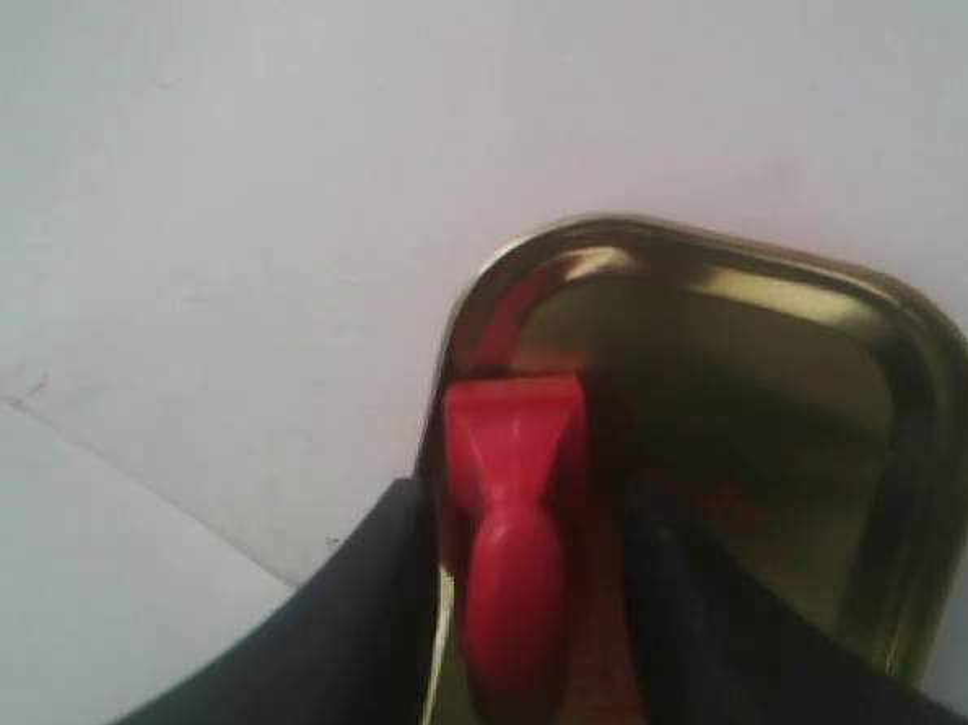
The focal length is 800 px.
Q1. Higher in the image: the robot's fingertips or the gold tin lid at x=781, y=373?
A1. The gold tin lid at x=781, y=373

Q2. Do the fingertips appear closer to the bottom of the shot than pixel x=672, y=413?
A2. Yes

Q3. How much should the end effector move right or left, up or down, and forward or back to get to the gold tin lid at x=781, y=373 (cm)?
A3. 4.1cm right, 2.6cm up and 1.8cm forward

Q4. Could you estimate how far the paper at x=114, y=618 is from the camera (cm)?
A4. 15.0cm

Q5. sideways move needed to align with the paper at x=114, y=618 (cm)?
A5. 7.6cm left

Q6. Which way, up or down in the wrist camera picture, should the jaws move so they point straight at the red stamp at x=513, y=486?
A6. Up

